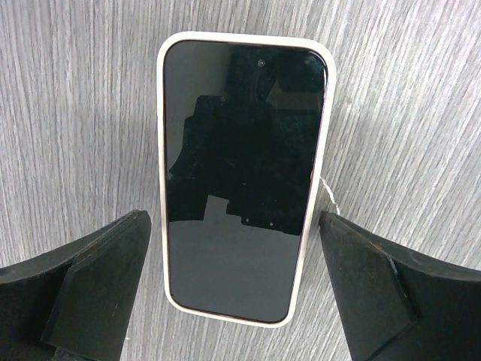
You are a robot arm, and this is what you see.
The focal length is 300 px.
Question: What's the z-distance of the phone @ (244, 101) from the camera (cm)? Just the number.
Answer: 12

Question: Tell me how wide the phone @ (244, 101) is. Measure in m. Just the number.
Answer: 0.08

